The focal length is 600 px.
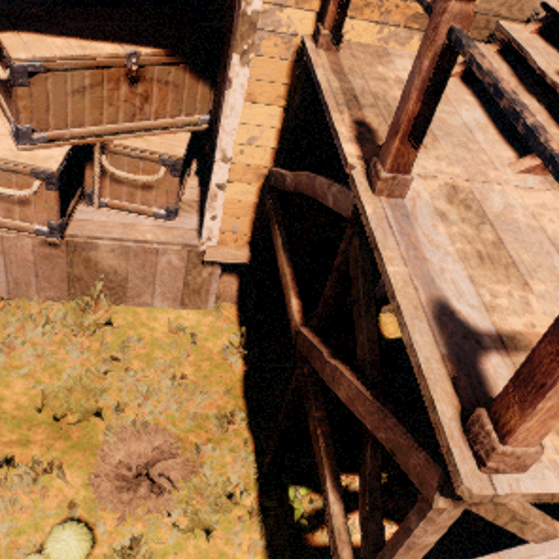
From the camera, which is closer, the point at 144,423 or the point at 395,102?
the point at 395,102

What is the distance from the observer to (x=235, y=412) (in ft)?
19.9

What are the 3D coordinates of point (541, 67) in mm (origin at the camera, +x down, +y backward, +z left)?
(-1471, -4142, -1808)

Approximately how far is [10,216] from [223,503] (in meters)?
3.37

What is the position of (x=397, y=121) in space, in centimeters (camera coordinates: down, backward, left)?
(-82, -310, -61)

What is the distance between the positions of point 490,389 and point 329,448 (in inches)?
59.5

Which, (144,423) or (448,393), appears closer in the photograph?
(448,393)

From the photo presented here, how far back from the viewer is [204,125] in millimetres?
6366

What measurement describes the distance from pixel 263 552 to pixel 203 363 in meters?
2.05

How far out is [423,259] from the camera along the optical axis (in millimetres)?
2983

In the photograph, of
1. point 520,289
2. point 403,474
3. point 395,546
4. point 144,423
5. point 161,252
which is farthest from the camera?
point 161,252

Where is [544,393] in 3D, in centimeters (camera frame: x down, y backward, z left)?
(35, -188, -82)

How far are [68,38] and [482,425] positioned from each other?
15.9 ft

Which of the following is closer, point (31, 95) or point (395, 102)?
point (395, 102)

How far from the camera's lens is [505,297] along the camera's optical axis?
114 inches

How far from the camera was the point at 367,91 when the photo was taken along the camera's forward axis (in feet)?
14.0

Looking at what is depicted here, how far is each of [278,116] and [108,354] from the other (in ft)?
9.84

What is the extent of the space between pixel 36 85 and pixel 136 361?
283 cm

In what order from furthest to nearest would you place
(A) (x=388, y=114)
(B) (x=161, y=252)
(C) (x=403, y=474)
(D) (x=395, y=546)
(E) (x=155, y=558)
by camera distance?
(B) (x=161, y=252), (C) (x=403, y=474), (E) (x=155, y=558), (A) (x=388, y=114), (D) (x=395, y=546)

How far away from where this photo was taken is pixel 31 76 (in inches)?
199

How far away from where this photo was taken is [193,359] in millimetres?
6497

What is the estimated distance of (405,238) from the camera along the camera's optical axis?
308cm

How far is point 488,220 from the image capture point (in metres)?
3.37
